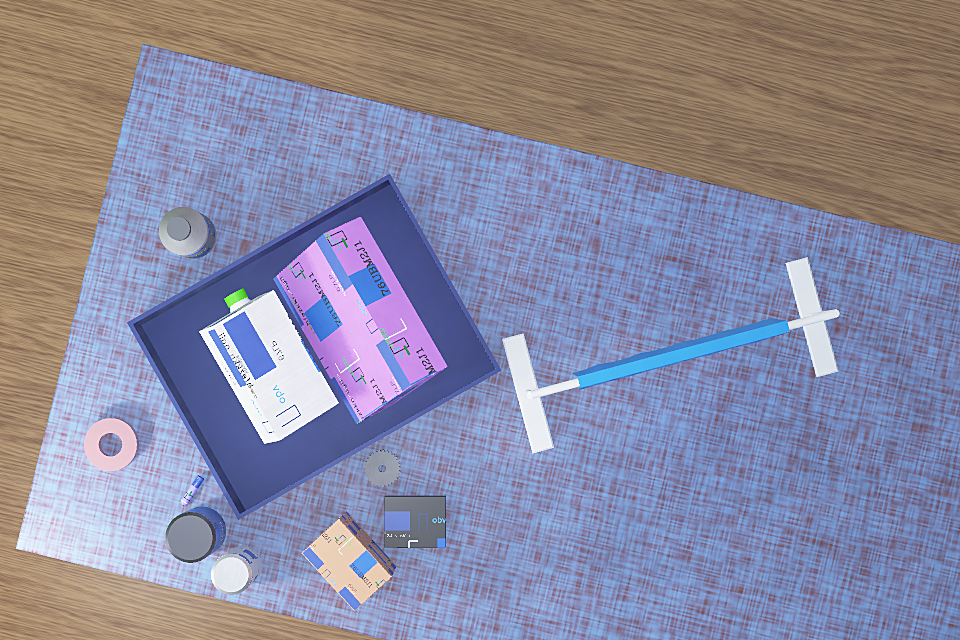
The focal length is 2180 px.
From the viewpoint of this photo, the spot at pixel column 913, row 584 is 2.95 m away.
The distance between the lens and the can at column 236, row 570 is 2.82 m.
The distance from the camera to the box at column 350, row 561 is 2.79 m.
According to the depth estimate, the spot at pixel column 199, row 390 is 2.95 m from the camera.
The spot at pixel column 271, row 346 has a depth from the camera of 2.82 m.
